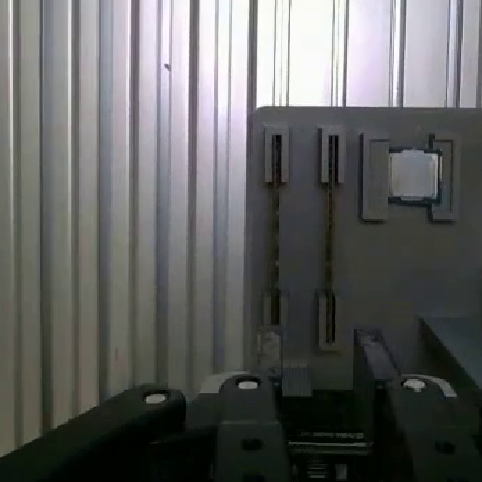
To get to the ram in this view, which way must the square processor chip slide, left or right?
left
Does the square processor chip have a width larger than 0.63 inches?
yes
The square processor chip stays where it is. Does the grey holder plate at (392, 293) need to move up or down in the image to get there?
up
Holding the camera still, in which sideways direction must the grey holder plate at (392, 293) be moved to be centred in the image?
left
